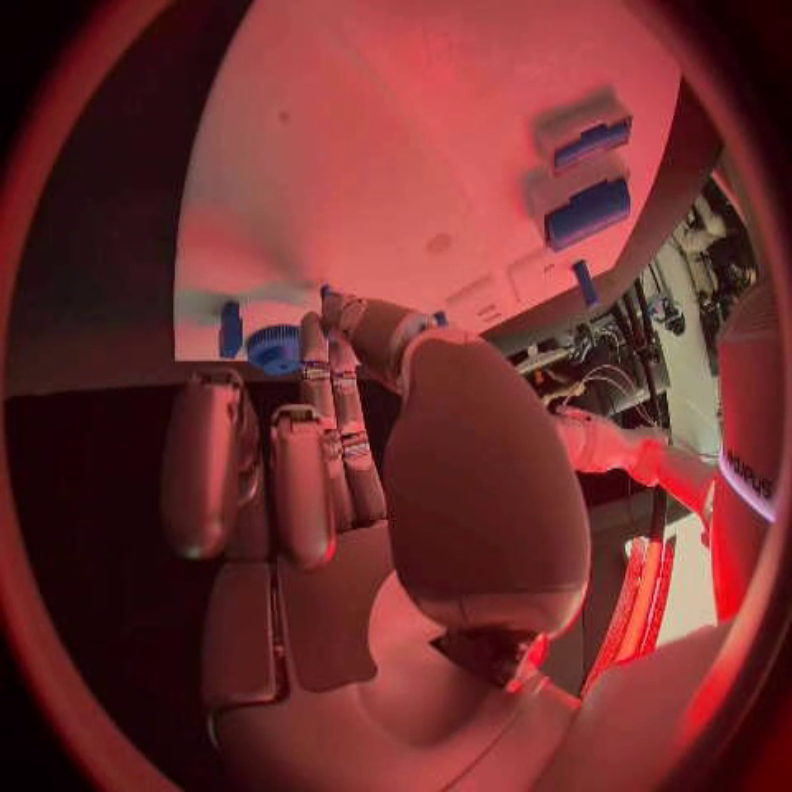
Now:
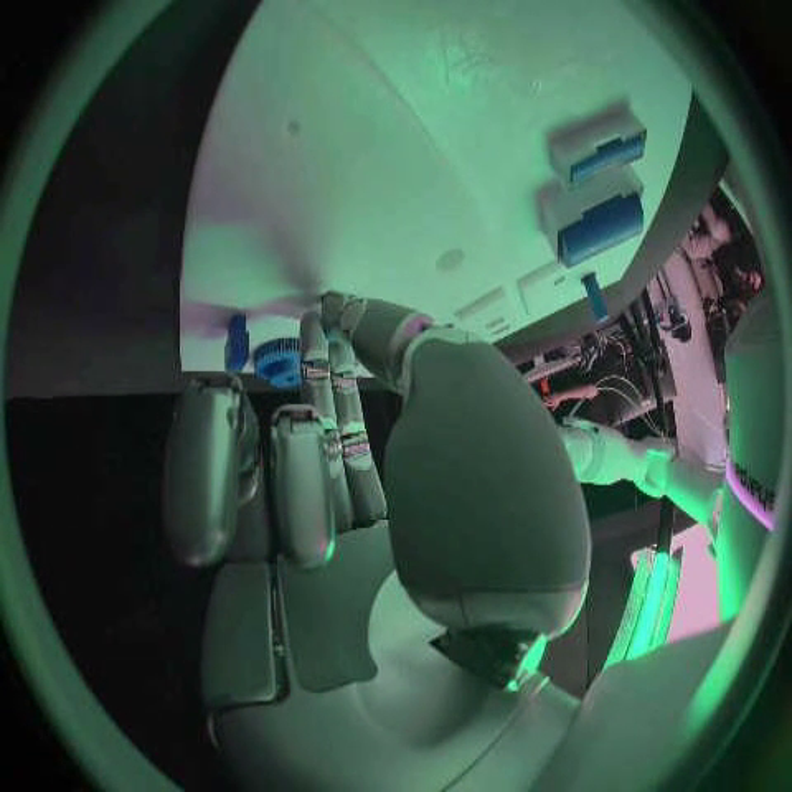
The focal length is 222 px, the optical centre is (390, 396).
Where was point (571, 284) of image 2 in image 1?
[561, 271]
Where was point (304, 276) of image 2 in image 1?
[296, 263]
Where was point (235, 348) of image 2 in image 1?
[228, 336]
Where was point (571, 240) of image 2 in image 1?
[558, 223]
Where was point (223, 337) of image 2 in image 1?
[216, 325]
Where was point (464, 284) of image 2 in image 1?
[453, 270]
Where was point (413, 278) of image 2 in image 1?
[402, 263]
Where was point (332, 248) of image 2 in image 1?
[323, 234]
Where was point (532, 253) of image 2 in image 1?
[520, 238]
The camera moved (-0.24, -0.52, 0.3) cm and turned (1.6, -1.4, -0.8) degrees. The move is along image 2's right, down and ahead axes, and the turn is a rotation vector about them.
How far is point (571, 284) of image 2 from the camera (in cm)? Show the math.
Match in image 1: (561, 271)
Lens distortion: too large to triangulate
Estimated depth ≈ 18.4 cm
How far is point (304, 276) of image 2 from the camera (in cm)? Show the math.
Match in image 1: (296, 263)
Lens distortion: too large to triangulate
Estimated depth ≈ 11.5 cm
